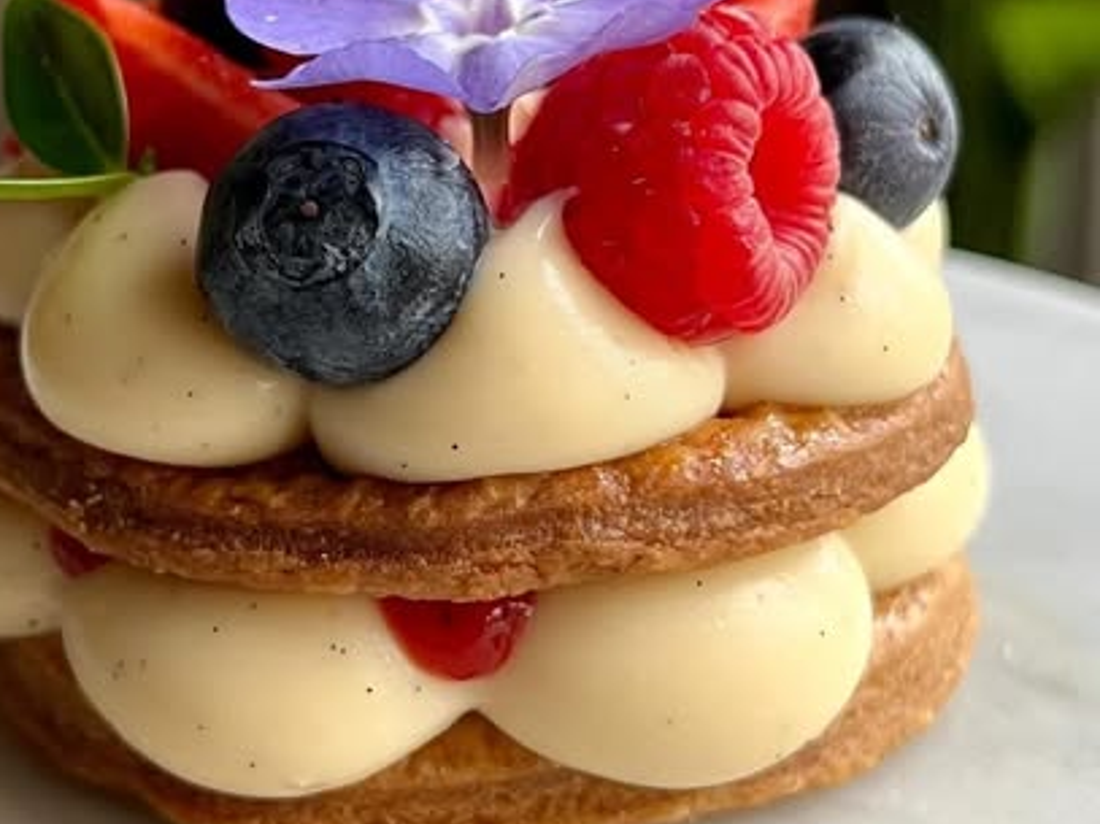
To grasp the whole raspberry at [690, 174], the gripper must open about 20 millimetres.
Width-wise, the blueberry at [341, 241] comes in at 18 millimetres.
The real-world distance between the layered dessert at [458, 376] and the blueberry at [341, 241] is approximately 12 millimetres.
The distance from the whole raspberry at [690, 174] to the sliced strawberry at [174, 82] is 40 millimetres.
